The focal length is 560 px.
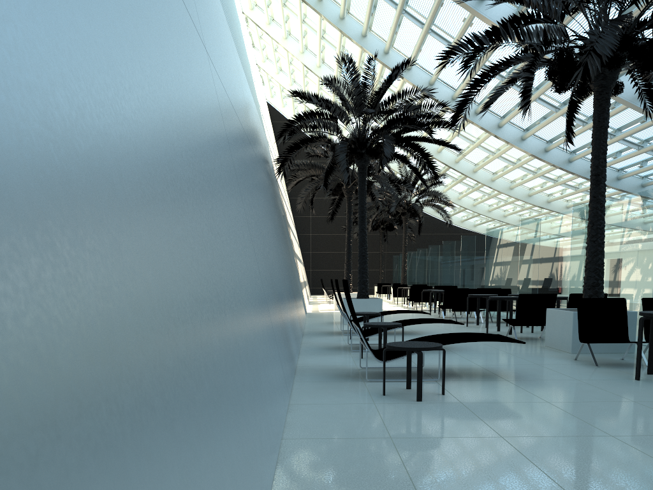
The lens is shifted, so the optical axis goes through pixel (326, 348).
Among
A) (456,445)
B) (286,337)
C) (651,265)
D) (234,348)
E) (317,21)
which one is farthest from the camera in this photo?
(317,21)

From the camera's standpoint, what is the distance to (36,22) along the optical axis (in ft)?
4.18

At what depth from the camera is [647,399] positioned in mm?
5342

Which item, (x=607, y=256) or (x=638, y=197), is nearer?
(x=638, y=197)

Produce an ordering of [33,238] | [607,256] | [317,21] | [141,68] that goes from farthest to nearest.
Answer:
1. [317,21]
2. [607,256]
3. [141,68]
4. [33,238]

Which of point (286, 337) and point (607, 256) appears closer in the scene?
point (286, 337)

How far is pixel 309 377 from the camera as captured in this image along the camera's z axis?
661 centimetres

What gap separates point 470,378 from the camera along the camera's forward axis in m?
6.49

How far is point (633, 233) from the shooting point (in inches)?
390

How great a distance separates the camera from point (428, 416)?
15.5 ft

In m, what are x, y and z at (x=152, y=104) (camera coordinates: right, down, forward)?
(-0.72, -1.01, 2.30)

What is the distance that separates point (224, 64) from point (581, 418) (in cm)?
570

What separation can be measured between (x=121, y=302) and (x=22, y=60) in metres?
0.56

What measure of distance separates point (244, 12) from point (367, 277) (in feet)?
57.1

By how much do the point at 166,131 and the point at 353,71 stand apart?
11.9 metres

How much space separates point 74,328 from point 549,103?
62.3 feet

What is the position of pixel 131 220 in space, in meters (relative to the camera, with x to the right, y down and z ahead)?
(-0.58, -0.38, 1.65)

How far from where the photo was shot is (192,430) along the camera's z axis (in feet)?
5.87

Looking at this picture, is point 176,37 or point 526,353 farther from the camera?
point 526,353

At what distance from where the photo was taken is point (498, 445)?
3.91 metres

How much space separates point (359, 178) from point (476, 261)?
22.9 feet

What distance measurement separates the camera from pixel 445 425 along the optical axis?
14.6ft

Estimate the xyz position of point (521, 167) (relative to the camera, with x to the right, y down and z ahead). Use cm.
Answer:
(812, -754, 2317)
